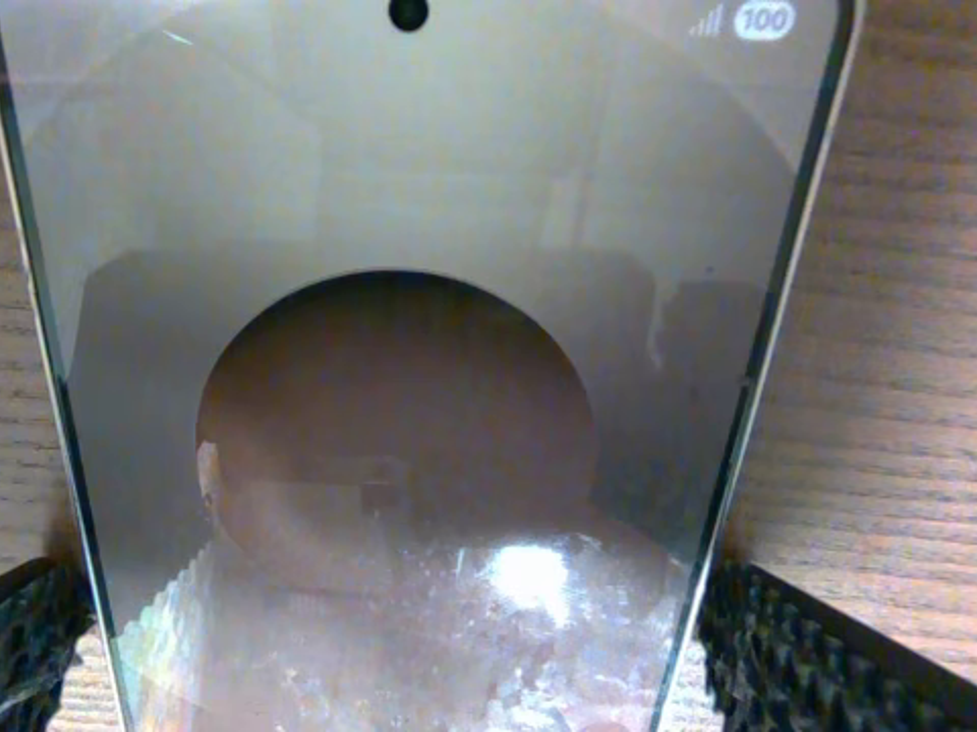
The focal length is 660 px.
1. Tool frame: the phone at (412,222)'s up/down offset from the tool axis, in cm? Round it. Tell me briefly.
About 6cm up.
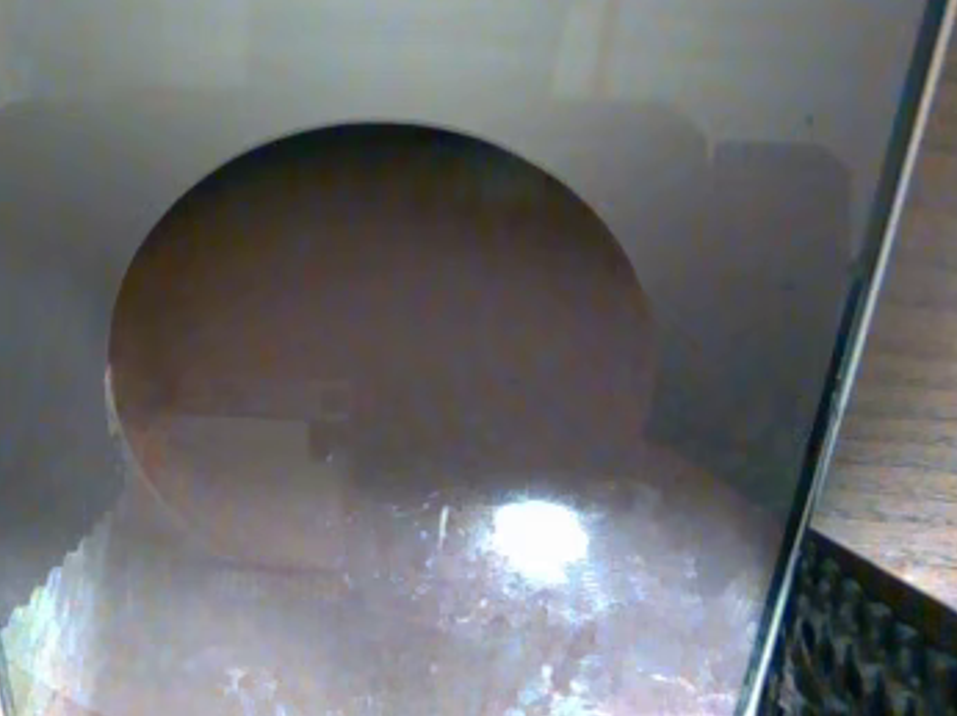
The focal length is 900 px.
2. Tool frame: the phone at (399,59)'s up/down offset from the tool axis, in cm? Round it. Tell me briefly.
About 6cm up.
